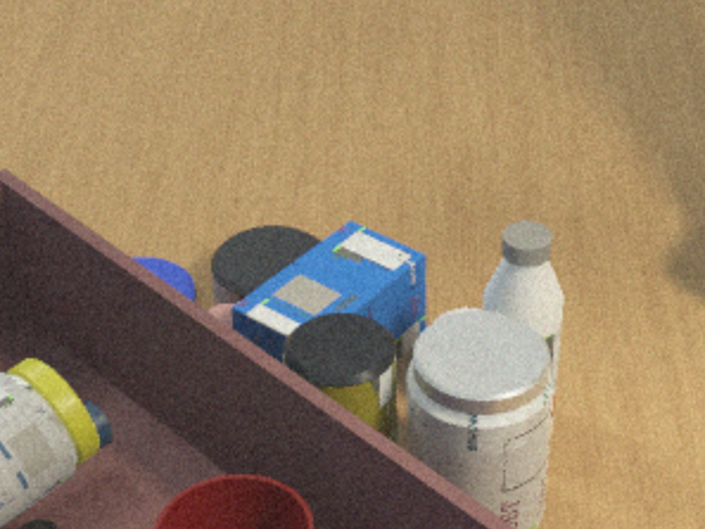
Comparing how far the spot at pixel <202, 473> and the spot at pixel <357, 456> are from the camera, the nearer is the spot at pixel <357, 456>.
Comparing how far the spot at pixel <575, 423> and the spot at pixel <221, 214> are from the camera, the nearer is the spot at pixel <575, 423>.
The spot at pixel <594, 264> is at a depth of 119.0 centimeters.
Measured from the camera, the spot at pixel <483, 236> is 122.1 centimeters away.
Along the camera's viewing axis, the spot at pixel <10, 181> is 107.3 centimeters out.
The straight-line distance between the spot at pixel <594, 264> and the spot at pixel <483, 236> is 9.1 centimeters.
